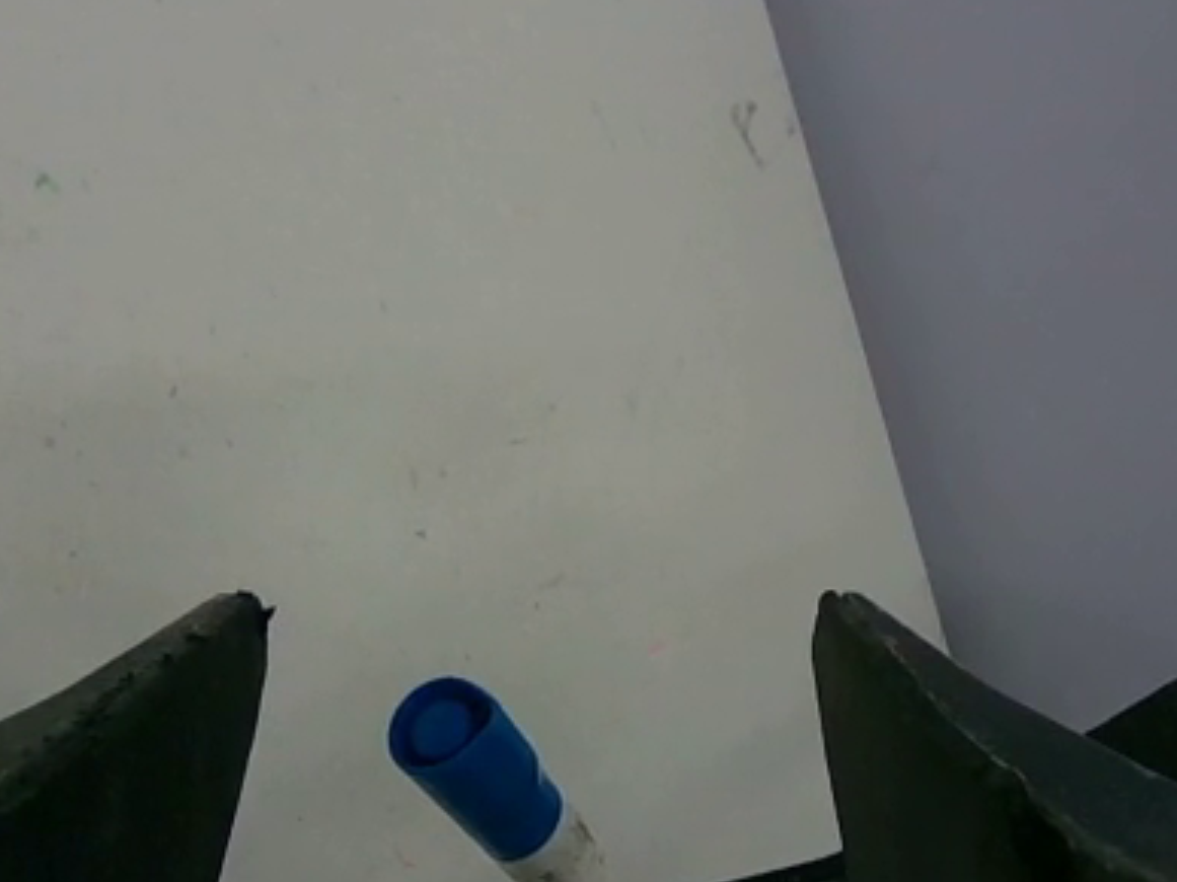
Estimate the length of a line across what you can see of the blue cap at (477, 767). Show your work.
Physical span: about 1.5 cm
Endpoints: (440, 804), (516, 729)
Span in pixels = sqrt((516 - 440)^2 + (804 - 729)^2) = 107 px
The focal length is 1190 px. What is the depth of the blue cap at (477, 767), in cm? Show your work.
Distance = focal length * physical span / span in pixels = 1190 * 1.5 / 107 = 16.7 cm
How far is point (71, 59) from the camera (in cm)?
35.8
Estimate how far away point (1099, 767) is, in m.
0.09
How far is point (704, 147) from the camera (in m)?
0.69
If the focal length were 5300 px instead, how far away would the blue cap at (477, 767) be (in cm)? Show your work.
Distance = focal length * physical span / span in pixels = 5300 * 1.5 / 107 = 74.3 cm
